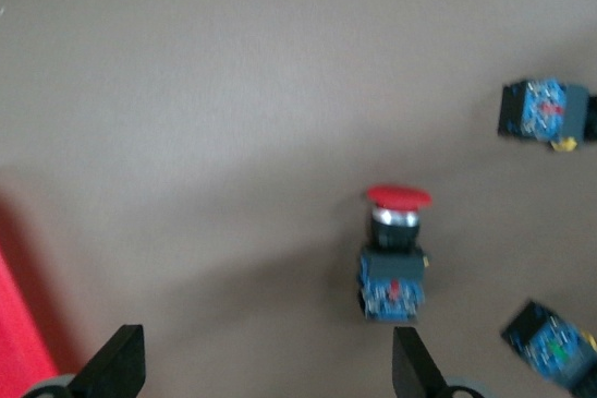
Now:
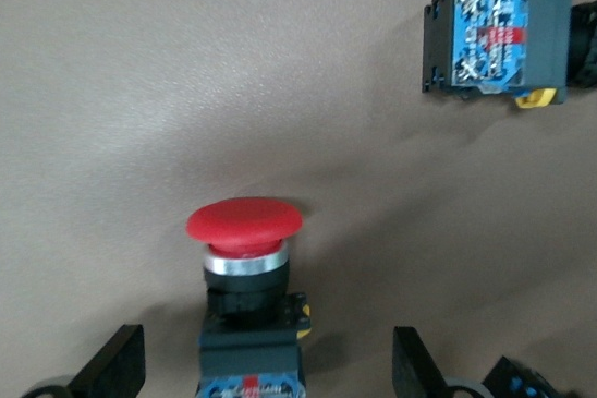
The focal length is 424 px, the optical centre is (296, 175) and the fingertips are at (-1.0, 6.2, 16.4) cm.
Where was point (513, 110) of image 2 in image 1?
[550, 151]
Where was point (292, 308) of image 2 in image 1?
[416, 250]
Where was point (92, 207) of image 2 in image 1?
[289, 181]
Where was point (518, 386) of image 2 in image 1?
[540, 315]
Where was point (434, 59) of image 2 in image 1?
[510, 118]
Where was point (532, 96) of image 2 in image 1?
[562, 144]
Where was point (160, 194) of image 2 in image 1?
[339, 176]
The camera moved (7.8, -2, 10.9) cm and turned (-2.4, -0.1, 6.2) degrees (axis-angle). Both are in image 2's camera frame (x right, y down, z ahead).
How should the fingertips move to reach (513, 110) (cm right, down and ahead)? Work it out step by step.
In image 1: (550, 151)
Lens distortion: small, but the shift is too small to rely on once the turn is undone
Depth ≈ 16.3 cm
Right of the camera = (x - centre x) × depth / focal length = (513 - 296) × 16.3 / 424 = 8.3 cm
Down from the camera = (y - centre y) × depth / focal length = (110 - 175) × 16.3 / 424 = -2.5 cm
Offset = (right, down, depth) - fingertips = (8.3, -2.5, 16.3) - (-1.0, 6.2, 16.4) = (9.3, -8.7, -0.1) cm
Would closing now pinch that exact spot? no
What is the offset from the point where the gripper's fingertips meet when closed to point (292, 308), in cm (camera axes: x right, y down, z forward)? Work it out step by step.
In image 1: (416, 250)
Lens distortion: small
With the camera's turn undone = (416, 250) rotated by (2.4, 0.1, -6.2) degrees = (422, 219)
Disparity in x = 422 - 292 = 130 px
Pixels from centre = 422 - 296 = 126 px
Depth = (focal length × move right - pixels from centre × move ahead) / disparity = (424 × 7.8 - 126 × 10.9) / 130 = (3307.2 - 1373.4) / 130 = 1933.8 / 130 = 14.9 cm
Right of the camera = (x - centre x) × depth / focal length = (292 - 296) × 14.9 / 424 = -0.1 cm
Down from the camera = (y - centre y) × depth / focal length = (308 - 175) × 14.9 / 424 = 4.7 cm
Offset = (right, down, depth) - fingertips = (-0.1, 4.7, 14.9) - (-1.0, 6.2, 16.4) = (0.9, -1.5, -1.5) cm
Would closing now pinch that exact spot? maybe
